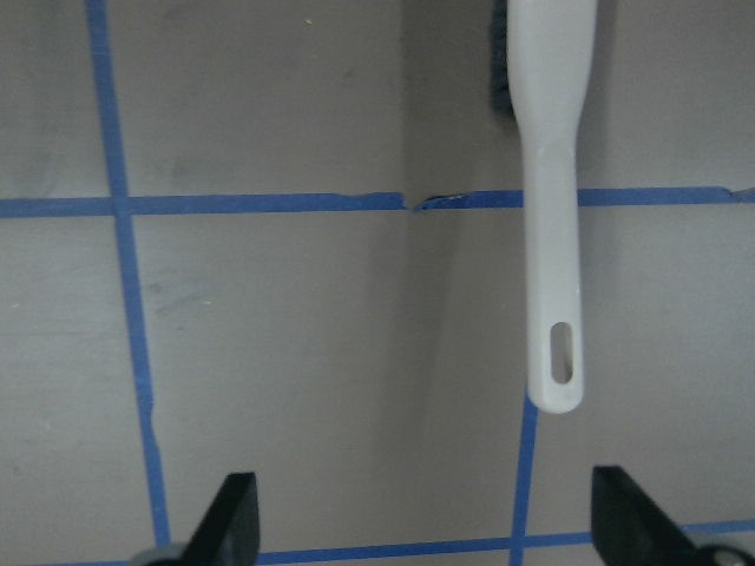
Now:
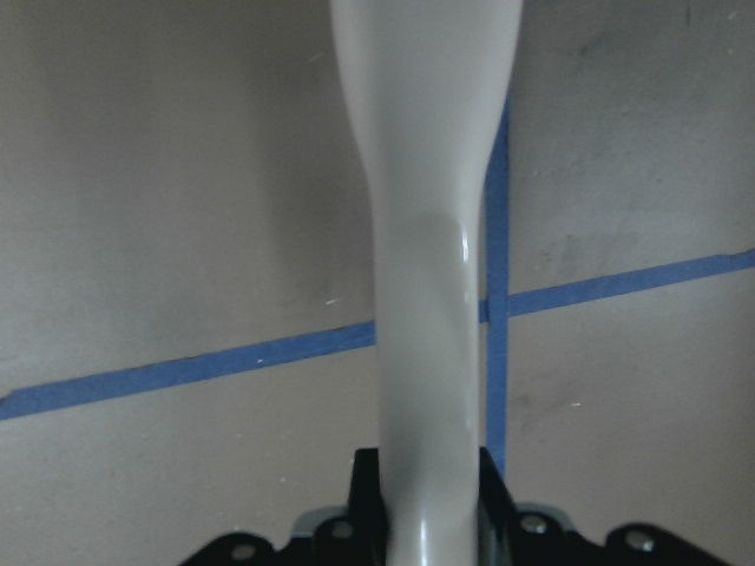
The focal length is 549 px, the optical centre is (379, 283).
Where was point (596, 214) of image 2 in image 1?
[200, 141]
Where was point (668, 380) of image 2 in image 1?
[301, 301]
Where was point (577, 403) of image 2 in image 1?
[208, 302]
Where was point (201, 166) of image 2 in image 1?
out of view
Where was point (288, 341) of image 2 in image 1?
out of view
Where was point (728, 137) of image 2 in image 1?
[322, 93]
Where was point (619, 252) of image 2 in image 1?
[228, 177]
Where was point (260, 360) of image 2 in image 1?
out of view
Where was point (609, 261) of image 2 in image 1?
[219, 182]
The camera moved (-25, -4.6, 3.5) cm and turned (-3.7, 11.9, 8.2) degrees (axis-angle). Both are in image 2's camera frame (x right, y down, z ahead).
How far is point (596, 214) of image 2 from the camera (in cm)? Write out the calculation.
In image 1: (200, 141)
Lens distortion: small
Without the rotation = (200, 141) rotated by (3.7, -11.9, -8.2) degrees = (33, 125)
Shift in x = 33 - 596 = -563 px
Pixels from centre = 33 - 379 = -346 px
Depth = (focal length * move right - pixels from centre * move ahead) / shift = (549 * (-25) - (-346) * 3.5) / (-563) = (-13725 - (-1211)) / (-563) = -12514 / (-563) = 22.2 cm
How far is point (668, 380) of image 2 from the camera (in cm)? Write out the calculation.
In image 1: (301, 301)
Lens distortion: small
Without the rotation = (301, 301) rotated by (3.7, -11.9, -8.2) degrees = (181, 286)
Shift in x = 181 - 668 = -487 px
Pixels from centre = 181 - 379 = -198 px
Depth = (focal length * move right - pixels from centre * move ahead) / shift = (549 * (-25) - (-198) * 3.5) / (-487) = (-13725 - (-693)) / (-487) = -13032 / (-487) = 26.8 cm
